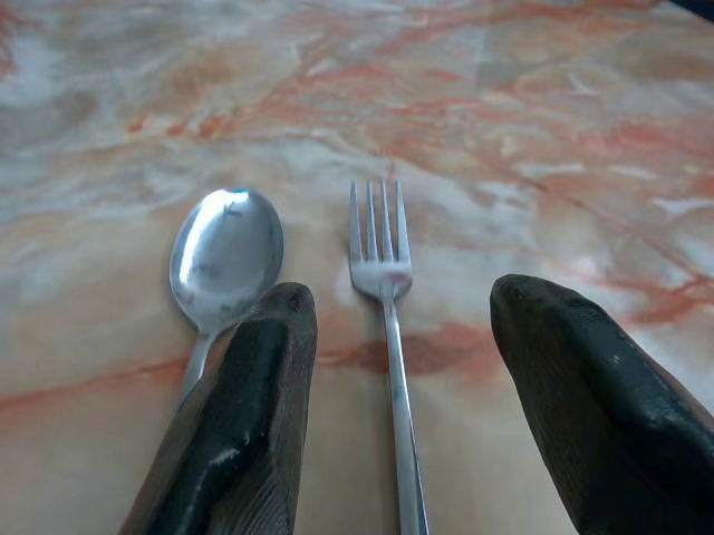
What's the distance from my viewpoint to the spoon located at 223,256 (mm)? 158 mm.
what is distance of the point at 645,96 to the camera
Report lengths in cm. 28.7 cm, roughly.
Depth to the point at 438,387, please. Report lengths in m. That's 0.139 m.
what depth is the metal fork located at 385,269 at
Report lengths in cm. 17.4 cm, roughly.
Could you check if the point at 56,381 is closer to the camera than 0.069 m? Nope
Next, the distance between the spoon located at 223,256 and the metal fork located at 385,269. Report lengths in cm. Around 6.0 cm.
